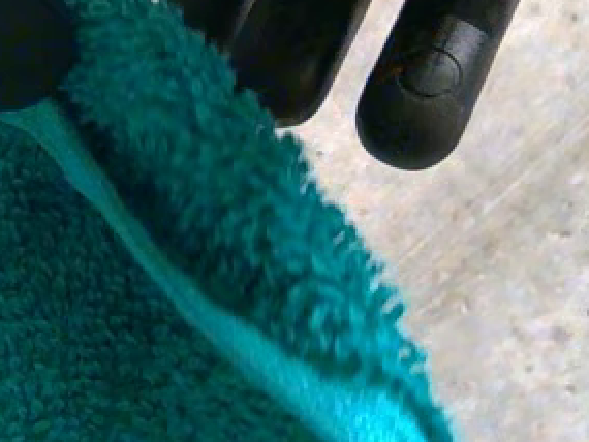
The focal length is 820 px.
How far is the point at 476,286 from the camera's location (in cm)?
69.9

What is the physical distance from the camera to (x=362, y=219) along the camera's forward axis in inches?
29.24

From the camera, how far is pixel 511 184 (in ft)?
2.317

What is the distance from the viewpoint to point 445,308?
0.704 meters

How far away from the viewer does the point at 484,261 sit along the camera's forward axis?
701 millimetres
